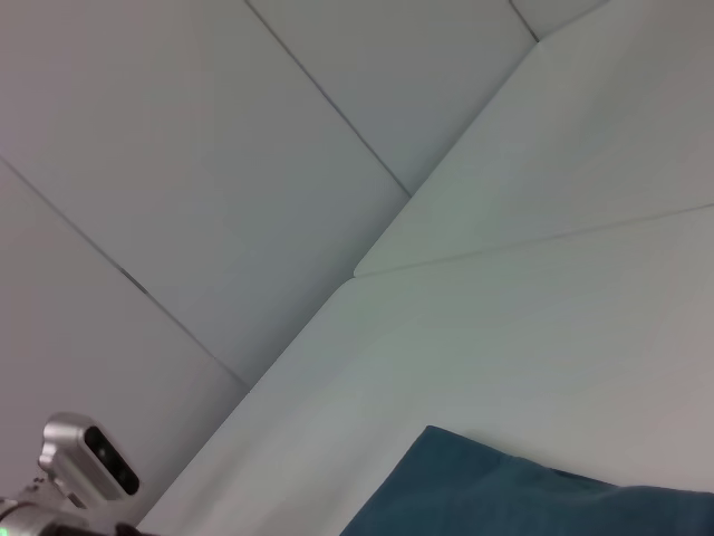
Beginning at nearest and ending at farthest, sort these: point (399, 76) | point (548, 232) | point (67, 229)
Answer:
point (548, 232) → point (67, 229) → point (399, 76)

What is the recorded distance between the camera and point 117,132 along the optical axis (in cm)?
89.4

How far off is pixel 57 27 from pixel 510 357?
2.347 feet

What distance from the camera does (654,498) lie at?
32.5 cm

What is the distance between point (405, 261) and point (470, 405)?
14.60 inches

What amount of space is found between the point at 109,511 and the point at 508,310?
0.588m

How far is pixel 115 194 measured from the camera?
0.889 meters

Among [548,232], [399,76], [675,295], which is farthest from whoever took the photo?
[399,76]

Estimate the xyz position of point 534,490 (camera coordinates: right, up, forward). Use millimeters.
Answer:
(98, -125, 387)

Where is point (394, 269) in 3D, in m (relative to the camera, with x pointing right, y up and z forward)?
(0.040, 0.002, 0.860)

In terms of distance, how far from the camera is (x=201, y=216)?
938mm

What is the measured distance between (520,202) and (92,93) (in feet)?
1.846

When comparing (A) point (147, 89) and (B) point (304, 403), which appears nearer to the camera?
(B) point (304, 403)

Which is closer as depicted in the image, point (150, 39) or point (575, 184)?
point (575, 184)

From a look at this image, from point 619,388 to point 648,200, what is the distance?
208 mm

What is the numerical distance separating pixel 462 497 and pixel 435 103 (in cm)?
81.5

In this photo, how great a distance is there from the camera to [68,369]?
845 mm

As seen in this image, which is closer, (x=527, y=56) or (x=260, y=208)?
(x=260, y=208)

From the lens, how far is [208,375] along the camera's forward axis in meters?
0.929

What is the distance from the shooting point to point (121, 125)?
89.6 cm

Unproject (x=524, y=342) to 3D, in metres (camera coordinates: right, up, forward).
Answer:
(0.123, -0.054, 0.517)

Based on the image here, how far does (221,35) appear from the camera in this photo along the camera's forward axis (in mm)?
961

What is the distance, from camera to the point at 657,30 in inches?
33.15
